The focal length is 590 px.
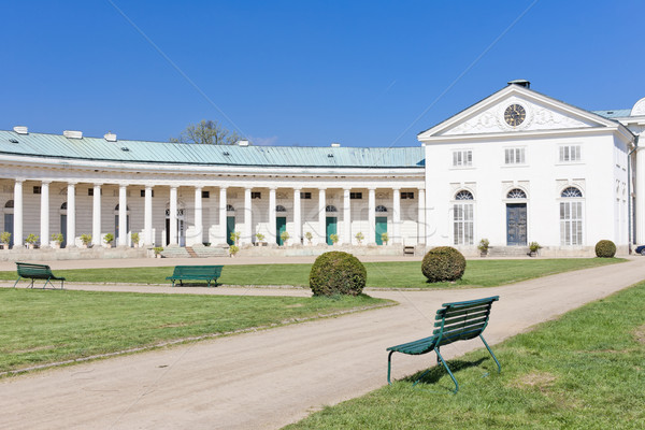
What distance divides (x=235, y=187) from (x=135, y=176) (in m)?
9.33

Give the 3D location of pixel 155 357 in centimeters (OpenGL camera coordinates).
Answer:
(-280, -238, -982)

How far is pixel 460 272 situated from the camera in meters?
22.6

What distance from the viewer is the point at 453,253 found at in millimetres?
22656

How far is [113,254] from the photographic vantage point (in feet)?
149

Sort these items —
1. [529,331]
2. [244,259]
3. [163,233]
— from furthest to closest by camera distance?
[163,233]
[244,259]
[529,331]

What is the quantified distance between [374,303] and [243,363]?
7.89m

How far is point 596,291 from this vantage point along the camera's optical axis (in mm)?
18922

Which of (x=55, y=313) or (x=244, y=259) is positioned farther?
(x=244, y=259)

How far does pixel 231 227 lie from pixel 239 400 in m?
50.4

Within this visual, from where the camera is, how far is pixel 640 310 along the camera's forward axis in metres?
13.5

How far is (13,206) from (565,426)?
161ft

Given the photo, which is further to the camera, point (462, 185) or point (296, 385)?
point (462, 185)

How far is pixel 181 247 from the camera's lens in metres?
49.8

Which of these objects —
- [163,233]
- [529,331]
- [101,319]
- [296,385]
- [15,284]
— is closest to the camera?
[296,385]

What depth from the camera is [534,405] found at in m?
6.59

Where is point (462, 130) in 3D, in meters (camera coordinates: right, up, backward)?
(12.58, 7.57, -52.66)

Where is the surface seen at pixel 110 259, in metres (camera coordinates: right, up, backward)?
(-15.90, -3.34, -43.97)

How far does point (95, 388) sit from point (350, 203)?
5205 cm

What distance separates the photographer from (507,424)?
599 cm

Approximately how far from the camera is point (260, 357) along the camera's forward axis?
973 centimetres

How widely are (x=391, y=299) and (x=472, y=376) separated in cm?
1017

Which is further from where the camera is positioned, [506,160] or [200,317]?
[506,160]
